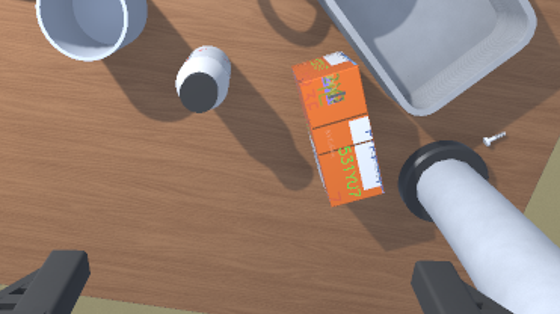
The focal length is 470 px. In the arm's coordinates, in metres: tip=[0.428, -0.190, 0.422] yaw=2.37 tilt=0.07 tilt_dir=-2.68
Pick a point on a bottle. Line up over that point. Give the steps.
Bottle: at (204, 79)
Where the gripper would land: (247, 47)
Offset right in the image ≈ -0.033 m
Offset up in the image ≈ -0.009 m
Image right, in the arm's axes = (cos(yaw), sin(yaw)) = (cos(2.37), sin(2.37)) = (-0.717, 0.697)
Image up, in the arm's axes = (-sin(yaw), cos(yaw)) = (-0.697, -0.717)
Move = offset right × image right + offset up × image up = -0.033 × (-0.717, 0.697) + (-0.009) × (-0.697, -0.717) = (0.030, -0.017) m
Goal = tip + move = (0.428, -0.190) + (0.030, -0.017) = (0.458, -0.207) m
Length of the move = √(0.030² + (-0.017)²) = 0.034 m
Lined up to begin with (within 0.02 m)? 0.034 ≥ 0.02, so no
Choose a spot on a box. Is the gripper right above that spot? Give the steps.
Box: at (338, 127)
Where the gripper would land: (247, 47)
Offset right in the image ≈ 0.081 m
Offset up in the image ≈ -0.055 m
Image right, in the arm's axes = (cos(yaw), sin(yaw)) = (cos(2.37), sin(2.37)) = (-0.717, 0.697)
Image up, in the arm's axes = (-sin(yaw), cos(yaw)) = (-0.697, -0.717)
Move = offset right × image right + offset up × image up = 0.081 × (-0.717, 0.697) + (-0.055) × (-0.697, -0.717) = (-0.020, 0.096) m
Goal = tip + move = (0.428, -0.190) + (-0.020, 0.096) = (0.408, -0.094) m
Length of the move = √((-0.020)² + 0.096²) = 0.098 m
Lined up (within 0.02 m)? 0.098 ≥ 0.02, so no
